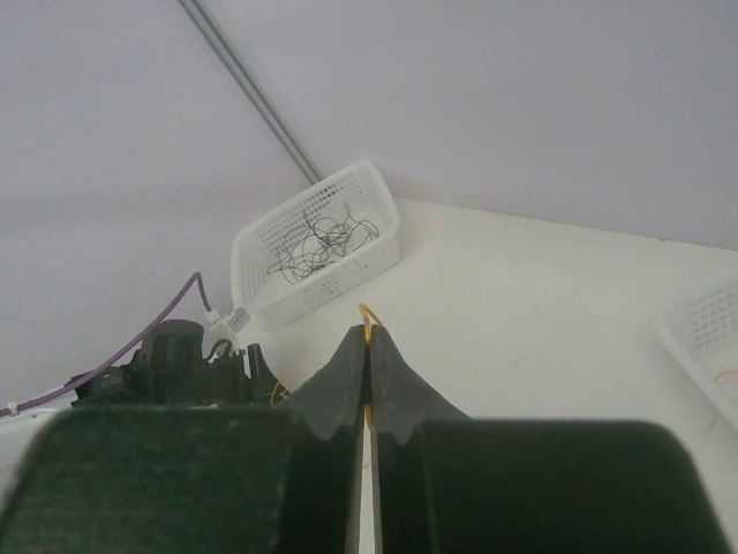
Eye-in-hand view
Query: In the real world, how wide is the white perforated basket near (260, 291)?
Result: 363 mm.
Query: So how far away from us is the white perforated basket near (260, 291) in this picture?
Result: 959 mm.
